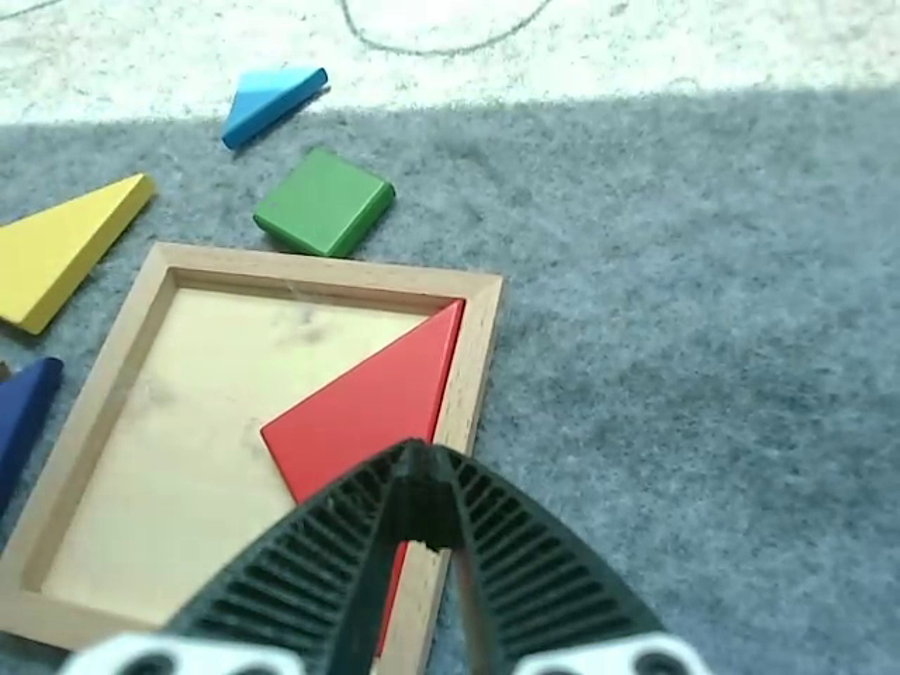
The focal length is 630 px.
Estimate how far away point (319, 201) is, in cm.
21.1
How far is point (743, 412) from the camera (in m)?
0.165
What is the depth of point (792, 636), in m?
0.142
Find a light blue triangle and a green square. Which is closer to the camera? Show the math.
Light blue triangle: at (272, 103), depth ≈ 23.8 cm
Green square: at (325, 201), depth ≈ 21.1 cm
Compare the depths: 21.1 < 23.8
Closer: green square
